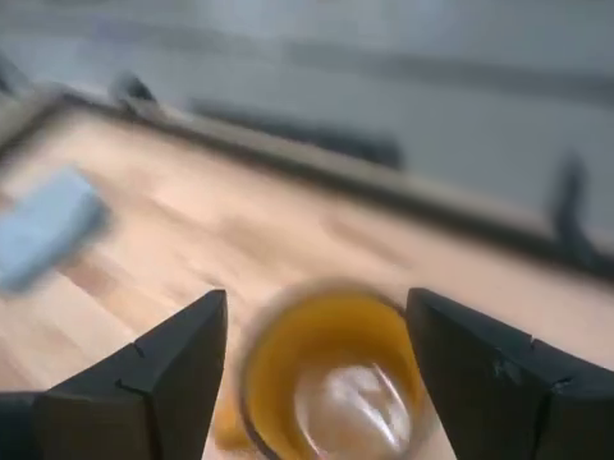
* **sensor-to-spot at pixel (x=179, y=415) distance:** 6.8 cm
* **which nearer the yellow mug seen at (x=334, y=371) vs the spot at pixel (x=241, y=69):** The yellow mug seen at (x=334, y=371)
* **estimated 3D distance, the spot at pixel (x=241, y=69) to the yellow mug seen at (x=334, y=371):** 220.3 cm
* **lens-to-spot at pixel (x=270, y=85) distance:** 209.7 cm
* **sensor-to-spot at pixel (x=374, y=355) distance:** 32.2 cm
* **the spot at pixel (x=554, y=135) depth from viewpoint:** 148.6 cm
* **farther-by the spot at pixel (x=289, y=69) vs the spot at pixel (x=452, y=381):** 204.9 cm
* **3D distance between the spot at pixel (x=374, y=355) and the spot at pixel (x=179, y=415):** 27.2 cm
